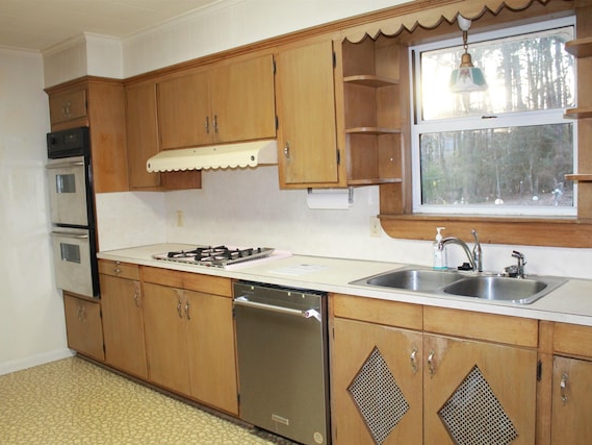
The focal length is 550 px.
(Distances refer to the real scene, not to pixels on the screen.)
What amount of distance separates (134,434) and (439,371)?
1.85m

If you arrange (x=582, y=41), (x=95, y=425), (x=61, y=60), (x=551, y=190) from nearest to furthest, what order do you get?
1. (x=582, y=41)
2. (x=551, y=190)
3. (x=95, y=425)
4. (x=61, y=60)

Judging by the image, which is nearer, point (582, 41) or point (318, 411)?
point (582, 41)

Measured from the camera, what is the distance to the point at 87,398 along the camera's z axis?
146 inches

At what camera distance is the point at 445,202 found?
117 inches

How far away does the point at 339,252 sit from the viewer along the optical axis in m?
3.31

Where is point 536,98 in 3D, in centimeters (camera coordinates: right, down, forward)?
(116, -60, 262)

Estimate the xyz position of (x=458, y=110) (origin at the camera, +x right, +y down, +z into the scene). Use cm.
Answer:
(86, -59, 290)

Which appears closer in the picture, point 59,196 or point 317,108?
point 317,108

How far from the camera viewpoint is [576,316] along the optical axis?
1.88 m

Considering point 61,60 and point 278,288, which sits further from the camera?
point 61,60

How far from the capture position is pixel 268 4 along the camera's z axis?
3.09m

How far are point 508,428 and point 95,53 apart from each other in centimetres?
361

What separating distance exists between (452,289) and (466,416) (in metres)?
0.59

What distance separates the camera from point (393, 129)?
2.97 metres

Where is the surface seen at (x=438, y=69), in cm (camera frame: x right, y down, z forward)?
(77, -83, 296)

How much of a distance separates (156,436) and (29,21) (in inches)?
107

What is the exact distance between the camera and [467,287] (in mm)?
2623

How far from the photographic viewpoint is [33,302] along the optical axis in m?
4.42

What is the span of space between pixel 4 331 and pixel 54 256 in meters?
0.67

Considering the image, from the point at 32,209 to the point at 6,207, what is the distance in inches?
7.5

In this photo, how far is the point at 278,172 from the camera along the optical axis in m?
3.41

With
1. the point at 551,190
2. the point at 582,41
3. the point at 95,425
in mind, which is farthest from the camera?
the point at 95,425
